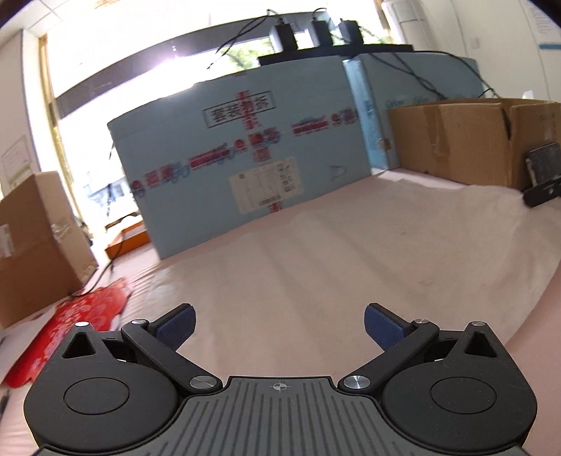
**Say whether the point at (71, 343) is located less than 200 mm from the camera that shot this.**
yes

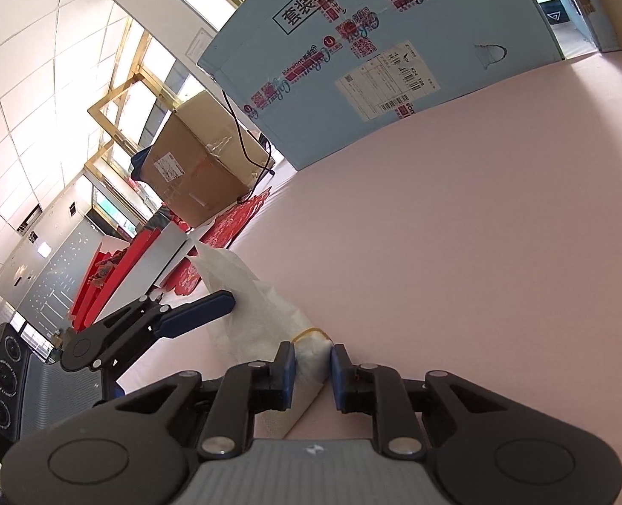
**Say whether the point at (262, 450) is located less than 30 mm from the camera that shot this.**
no

